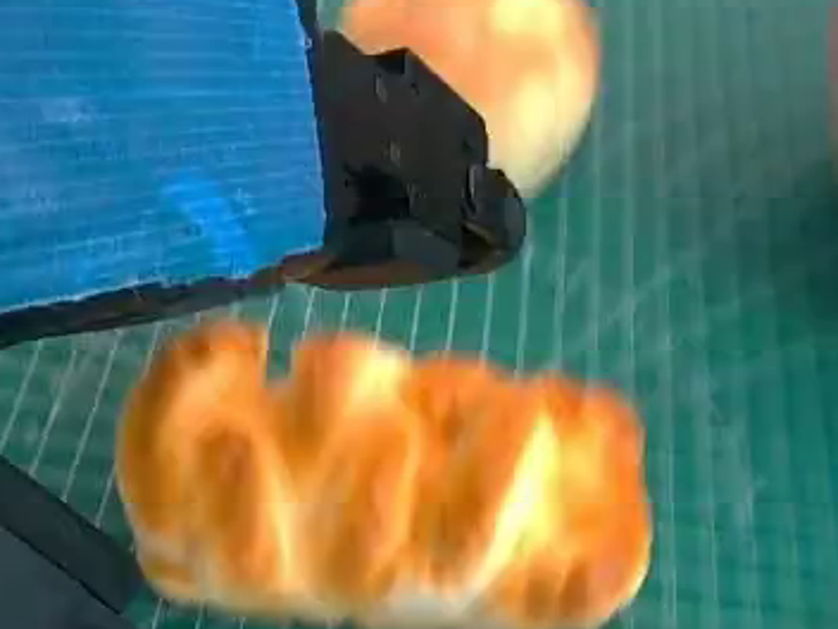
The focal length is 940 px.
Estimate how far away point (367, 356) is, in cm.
19.8
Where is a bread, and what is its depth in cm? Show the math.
Pixel: (386, 492)
Edge pixels: (118, 447), (650, 525)
Span in pixels = √((650 - 118)² + (525 - 447)²) = 538 px
True span ≈ 10.8 cm
Depth = focal length · true span / span in pixels = 940 · 10.8 / 538 = 18.9 cm
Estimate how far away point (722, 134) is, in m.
0.298
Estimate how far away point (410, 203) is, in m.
0.109
